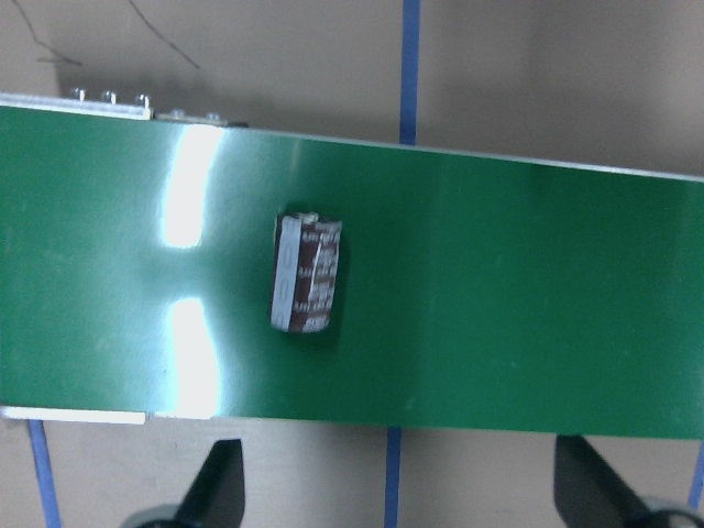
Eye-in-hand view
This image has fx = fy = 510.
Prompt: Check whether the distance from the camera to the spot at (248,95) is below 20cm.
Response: No

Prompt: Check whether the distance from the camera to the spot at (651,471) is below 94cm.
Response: Yes

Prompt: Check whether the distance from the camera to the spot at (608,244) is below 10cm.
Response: No

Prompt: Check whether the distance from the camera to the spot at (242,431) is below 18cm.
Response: No

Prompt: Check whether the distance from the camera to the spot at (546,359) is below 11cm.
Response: No

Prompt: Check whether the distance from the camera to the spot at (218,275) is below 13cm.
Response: No

